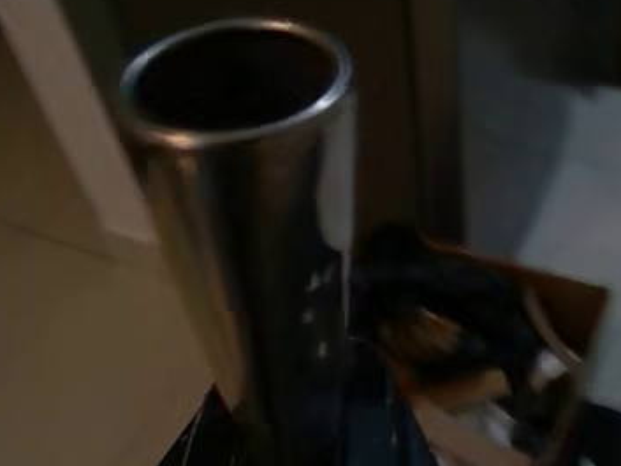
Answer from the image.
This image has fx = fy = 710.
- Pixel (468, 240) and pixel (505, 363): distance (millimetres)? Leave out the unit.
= 214
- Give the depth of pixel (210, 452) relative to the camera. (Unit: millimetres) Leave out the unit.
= 77
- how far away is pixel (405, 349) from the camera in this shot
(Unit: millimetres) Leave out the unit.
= 706
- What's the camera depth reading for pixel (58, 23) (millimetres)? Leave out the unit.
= 949
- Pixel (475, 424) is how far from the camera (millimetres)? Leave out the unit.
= 705
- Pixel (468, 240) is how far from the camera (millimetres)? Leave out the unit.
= 906
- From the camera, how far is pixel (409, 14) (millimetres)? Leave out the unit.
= 746
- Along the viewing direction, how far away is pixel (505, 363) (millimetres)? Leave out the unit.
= 735
